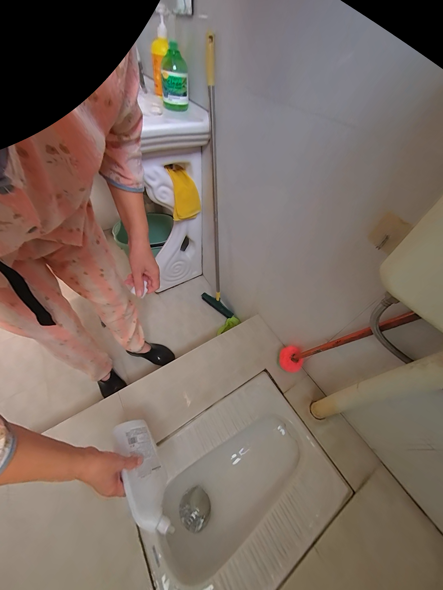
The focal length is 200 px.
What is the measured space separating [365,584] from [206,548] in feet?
1.30

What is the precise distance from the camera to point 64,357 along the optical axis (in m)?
0.60

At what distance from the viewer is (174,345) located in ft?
3.39

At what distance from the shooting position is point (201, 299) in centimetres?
121.3

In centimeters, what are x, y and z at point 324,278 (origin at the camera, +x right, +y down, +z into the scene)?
(30.0, -4.9, 59.4)

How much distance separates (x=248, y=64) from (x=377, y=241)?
0.49 metres

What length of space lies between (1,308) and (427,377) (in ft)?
2.75

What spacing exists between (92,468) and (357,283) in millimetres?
666

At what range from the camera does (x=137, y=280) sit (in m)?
0.45

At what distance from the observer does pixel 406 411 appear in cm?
49.0

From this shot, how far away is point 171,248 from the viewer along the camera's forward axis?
104.5 centimetres

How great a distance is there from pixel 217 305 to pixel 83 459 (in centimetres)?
83.7

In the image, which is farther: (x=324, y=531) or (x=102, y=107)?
(x=324, y=531)

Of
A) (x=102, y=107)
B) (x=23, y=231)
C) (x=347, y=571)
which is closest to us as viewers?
(x=102, y=107)

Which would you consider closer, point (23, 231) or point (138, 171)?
point (23, 231)

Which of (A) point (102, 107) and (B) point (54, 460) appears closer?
(A) point (102, 107)

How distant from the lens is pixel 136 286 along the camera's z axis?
1.486 feet

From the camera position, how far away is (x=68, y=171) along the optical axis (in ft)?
0.83

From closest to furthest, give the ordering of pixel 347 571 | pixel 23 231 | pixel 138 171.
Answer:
pixel 23 231
pixel 138 171
pixel 347 571

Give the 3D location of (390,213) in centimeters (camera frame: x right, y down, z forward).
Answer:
(27.3, -13.1, 32.6)

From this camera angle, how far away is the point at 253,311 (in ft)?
3.06

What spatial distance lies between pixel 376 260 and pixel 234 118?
0.52 m

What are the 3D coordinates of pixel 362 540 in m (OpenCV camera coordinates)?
(0.359, 0.624, 0.515)
